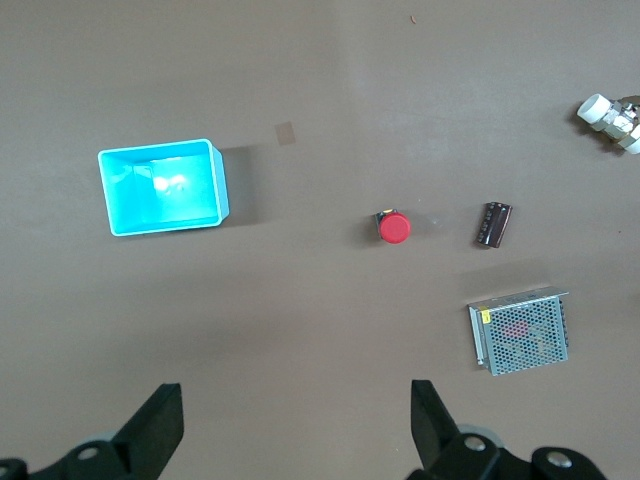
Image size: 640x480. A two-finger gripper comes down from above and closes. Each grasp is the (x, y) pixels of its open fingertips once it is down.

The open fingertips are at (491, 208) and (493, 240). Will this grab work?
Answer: No

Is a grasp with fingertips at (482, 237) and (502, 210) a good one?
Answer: No

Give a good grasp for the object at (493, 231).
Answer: [[477, 220], [508, 228]]

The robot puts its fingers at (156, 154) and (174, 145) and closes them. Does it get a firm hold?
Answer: No

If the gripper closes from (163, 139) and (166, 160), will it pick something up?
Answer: Yes

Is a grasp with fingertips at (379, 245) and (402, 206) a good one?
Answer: Yes

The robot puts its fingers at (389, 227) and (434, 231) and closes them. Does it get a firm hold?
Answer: No

